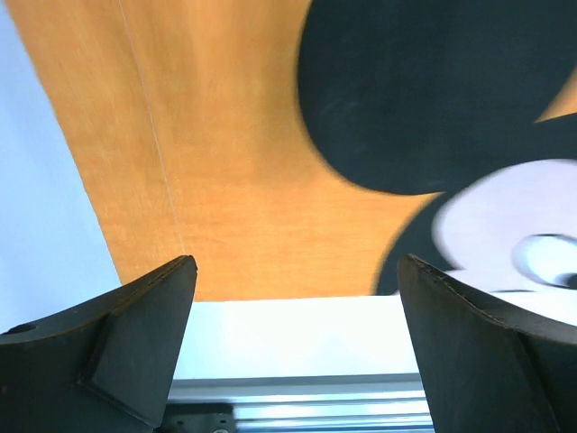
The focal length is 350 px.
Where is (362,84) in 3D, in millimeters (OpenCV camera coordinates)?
(34, -65, 172)

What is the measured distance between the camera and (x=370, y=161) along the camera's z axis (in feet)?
0.640

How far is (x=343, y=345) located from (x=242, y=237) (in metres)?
0.138

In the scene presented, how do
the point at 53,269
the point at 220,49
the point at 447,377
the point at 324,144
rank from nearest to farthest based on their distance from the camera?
the point at 447,377 < the point at 220,49 < the point at 324,144 < the point at 53,269

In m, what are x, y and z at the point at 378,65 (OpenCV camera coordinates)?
(0.041, -0.072, 0.167)

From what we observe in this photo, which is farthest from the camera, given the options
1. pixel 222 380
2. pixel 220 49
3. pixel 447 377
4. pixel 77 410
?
pixel 222 380

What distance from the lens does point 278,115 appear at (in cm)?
17.9

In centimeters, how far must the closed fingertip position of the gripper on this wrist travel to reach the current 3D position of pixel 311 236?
7.6

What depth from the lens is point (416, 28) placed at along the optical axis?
0.158 meters

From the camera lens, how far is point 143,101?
0.172 metres

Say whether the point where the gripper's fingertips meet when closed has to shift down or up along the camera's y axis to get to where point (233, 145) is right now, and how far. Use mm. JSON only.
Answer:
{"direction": "up", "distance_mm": 57}

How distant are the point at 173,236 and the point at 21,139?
9.4 cm

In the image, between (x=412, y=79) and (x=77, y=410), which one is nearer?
(x=77, y=410)

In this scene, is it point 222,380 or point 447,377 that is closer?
point 447,377

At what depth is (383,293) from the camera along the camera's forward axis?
0.837 ft

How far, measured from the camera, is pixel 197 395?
1.070ft

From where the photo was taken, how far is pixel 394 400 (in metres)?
0.343

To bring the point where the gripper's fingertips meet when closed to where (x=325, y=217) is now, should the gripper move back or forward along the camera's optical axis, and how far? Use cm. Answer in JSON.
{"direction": "forward", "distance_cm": 6.7}

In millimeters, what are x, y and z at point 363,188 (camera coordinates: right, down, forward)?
(41, -17, 205)

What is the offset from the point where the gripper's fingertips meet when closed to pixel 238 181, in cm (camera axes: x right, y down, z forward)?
(-3.2, -3.9, 5.1)

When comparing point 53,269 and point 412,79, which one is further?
point 53,269

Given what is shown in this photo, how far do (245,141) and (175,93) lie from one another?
4.1 cm

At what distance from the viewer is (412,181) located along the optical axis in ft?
0.668

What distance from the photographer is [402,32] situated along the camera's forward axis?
0.522 feet

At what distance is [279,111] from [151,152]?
7.2 cm

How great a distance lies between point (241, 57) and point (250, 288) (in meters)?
0.150

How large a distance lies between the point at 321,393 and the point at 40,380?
0.312m
